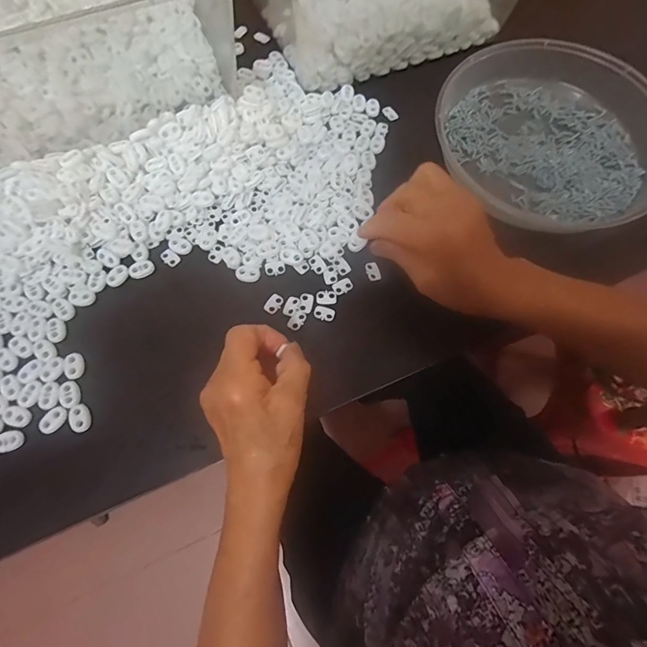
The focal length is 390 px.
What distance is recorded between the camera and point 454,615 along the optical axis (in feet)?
0.821

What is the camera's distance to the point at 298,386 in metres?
0.260

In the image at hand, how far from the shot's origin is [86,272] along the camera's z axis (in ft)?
1.161

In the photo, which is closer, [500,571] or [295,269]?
[500,571]

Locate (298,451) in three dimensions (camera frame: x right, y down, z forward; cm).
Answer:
(-1.7, 8.5, 25.6)

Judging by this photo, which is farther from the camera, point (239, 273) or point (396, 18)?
point (396, 18)

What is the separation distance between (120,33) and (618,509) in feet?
2.043

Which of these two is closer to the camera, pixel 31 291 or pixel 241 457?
pixel 241 457

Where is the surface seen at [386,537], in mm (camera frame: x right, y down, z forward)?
(60, 201, 363)

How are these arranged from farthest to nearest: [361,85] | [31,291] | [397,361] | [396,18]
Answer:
1. [397,361]
2. [361,85]
3. [396,18]
4. [31,291]

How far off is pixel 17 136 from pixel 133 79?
5.15 inches

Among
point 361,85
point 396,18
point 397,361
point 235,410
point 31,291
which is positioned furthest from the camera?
point 397,361

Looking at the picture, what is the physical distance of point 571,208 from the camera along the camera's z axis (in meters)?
0.385

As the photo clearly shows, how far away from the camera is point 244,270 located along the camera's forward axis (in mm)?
359

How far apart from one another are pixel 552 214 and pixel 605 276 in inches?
28.73

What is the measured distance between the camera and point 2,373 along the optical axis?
325mm

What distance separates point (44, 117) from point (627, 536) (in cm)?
58.7

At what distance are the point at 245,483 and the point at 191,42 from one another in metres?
0.468

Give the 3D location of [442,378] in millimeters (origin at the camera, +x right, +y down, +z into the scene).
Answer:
(185, 86, 599)

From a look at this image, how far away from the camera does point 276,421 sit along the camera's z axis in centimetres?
24.4

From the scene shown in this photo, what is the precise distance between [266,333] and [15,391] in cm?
22.2

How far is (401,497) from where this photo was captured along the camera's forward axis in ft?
1.296

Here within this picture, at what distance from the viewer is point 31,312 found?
343 millimetres
